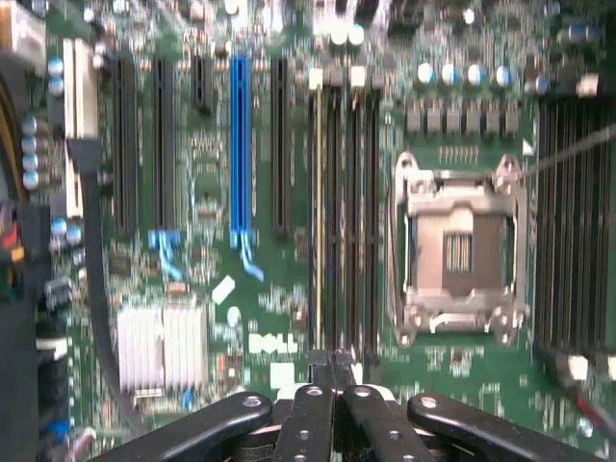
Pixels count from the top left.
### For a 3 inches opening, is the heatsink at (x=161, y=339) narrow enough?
yes

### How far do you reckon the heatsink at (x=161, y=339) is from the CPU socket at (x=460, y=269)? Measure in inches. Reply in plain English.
Measured point to point, the heatsink at (x=161, y=339) and the CPU socket at (x=460, y=269) are 6.4 inches apart.

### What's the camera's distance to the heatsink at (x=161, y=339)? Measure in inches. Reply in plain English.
The image puts the heatsink at (x=161, y=339) at a depth of 7.8 inches.

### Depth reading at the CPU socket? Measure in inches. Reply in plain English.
The image puts the CPU socket at a depth of 8.0 inches.

